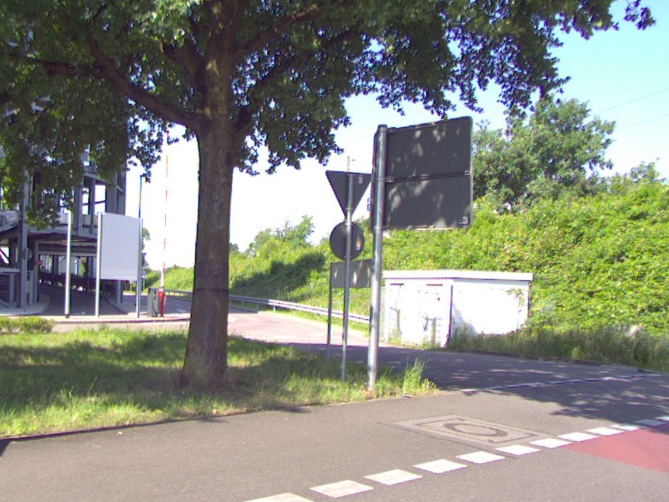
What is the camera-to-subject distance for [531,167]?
75177 mm

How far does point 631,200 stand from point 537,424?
28.1 metres

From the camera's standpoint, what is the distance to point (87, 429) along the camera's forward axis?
677cm

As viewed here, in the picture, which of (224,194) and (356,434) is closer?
(356,434)

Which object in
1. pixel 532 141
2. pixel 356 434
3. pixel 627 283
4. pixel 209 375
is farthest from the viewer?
pixel 532 141

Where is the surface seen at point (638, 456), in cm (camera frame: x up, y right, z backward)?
(-198, 292, -813)

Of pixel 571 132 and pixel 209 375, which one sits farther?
pixel 571 132

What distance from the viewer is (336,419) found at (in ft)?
27.9

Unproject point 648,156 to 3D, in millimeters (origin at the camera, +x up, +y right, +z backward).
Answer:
(6225, 21681, -60342)

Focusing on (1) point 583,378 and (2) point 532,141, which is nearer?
(1) point 583,378

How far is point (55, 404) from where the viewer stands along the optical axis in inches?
350

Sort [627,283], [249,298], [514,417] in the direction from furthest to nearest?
[249,298], [627,283], [514,417]

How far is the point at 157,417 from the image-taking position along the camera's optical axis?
7.99 metres

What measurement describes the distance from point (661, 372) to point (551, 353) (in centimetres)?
372

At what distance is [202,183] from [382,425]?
15.5ft

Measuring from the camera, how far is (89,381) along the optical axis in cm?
1136

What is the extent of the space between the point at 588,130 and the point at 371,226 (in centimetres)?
7089

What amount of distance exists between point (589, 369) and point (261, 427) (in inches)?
467

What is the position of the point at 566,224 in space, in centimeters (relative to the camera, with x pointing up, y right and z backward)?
(105, 998, -3670)

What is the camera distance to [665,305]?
86.6ft

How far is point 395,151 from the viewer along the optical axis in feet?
37.3

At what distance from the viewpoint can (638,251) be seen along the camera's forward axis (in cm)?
3092

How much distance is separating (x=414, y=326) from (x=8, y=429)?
23.8 metres
